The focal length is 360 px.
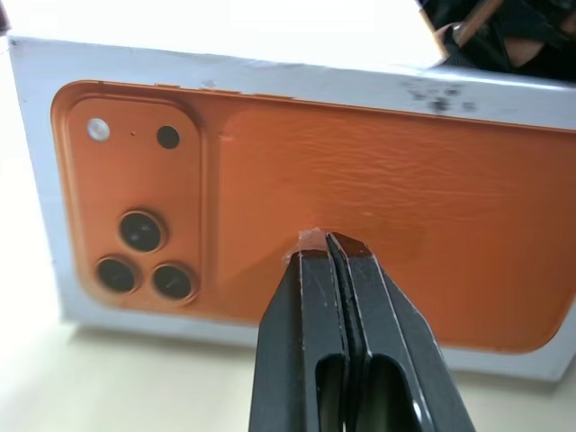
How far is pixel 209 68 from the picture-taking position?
0.314 ft

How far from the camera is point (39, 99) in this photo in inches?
4.06

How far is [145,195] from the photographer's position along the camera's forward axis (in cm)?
11.2

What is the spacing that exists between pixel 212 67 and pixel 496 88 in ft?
0.246

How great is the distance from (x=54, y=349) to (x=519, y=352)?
175mm

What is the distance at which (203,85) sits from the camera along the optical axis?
0.098 m

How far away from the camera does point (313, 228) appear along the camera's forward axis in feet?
0.348

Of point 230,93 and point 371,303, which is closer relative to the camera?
point 371,303

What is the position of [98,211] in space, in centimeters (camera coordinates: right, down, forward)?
(-6.2, -0.2, 11.5)

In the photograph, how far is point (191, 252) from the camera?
118 mm

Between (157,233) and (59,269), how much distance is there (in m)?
0.041

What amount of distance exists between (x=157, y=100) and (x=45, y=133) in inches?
1.49

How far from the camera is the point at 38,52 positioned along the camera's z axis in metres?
0.097

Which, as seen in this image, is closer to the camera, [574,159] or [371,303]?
[371,303]

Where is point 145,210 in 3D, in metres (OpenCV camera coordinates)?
(-0.046, -0.002, 0.114)

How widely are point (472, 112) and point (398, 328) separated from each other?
65 millimetres

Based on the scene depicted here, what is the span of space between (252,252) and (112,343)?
7.6cm

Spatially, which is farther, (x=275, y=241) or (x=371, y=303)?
(x=275, y=241)

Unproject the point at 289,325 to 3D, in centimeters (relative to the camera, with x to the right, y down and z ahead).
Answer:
(0.0, 1.9, 6.1)

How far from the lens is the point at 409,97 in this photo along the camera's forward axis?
0.093 m

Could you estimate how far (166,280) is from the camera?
0.121 m
